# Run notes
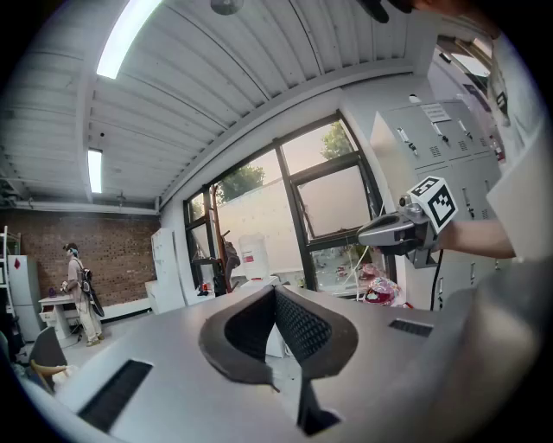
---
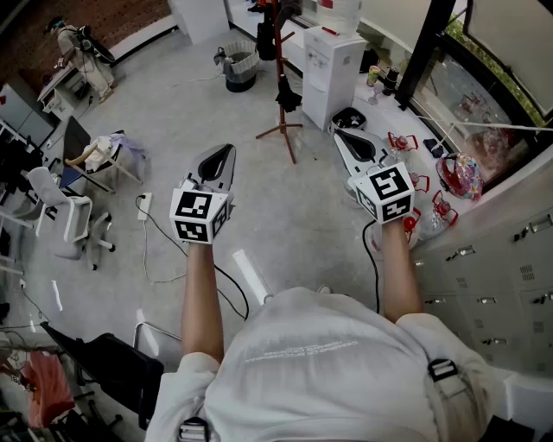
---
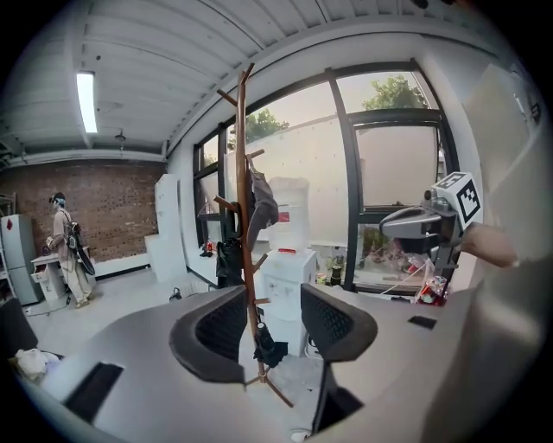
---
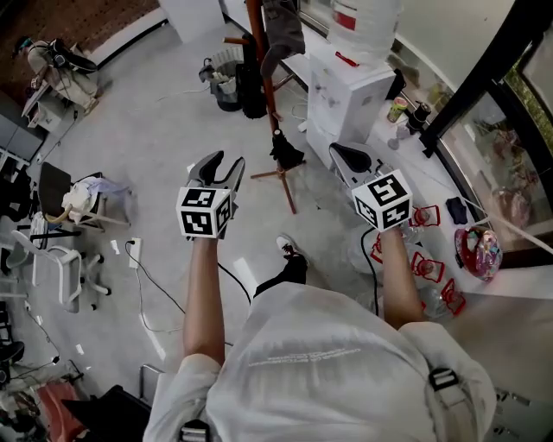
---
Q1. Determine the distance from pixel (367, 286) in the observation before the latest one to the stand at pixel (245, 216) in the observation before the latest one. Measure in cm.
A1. approximately 128 cm

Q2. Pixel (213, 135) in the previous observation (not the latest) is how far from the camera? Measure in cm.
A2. approximately 202 cm

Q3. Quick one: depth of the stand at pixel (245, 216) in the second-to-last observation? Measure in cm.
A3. approximately 40 cm

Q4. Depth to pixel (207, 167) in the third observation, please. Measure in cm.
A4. approximately 204 cm

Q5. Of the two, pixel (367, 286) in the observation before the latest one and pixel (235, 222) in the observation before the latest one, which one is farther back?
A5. pixel (367, 286) in the observation before the latest one

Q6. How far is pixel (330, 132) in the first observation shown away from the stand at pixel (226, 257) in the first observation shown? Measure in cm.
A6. approximately 186 cm

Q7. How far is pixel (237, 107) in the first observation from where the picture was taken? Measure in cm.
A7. approximately 134 cm

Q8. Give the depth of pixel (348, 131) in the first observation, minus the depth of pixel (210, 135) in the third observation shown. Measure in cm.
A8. -79 cm

